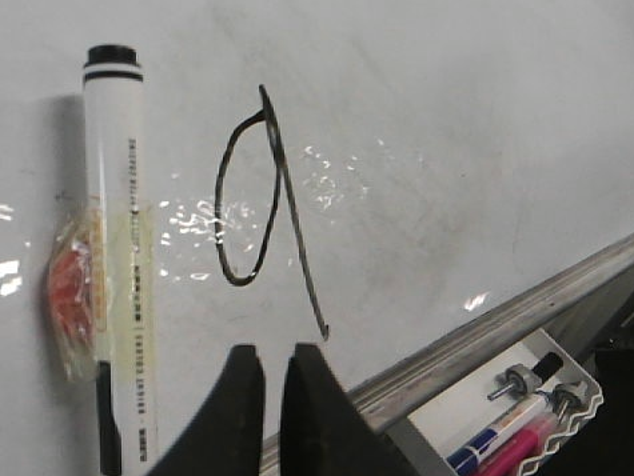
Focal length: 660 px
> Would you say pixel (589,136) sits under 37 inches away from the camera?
yep
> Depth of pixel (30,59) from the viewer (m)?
~0.176 meters
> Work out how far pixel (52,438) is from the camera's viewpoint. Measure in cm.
~18.0 centimeters
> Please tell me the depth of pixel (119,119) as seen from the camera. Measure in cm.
~16.6 centimeters
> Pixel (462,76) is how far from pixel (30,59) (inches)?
~8.6 inches
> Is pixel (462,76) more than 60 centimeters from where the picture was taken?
nope
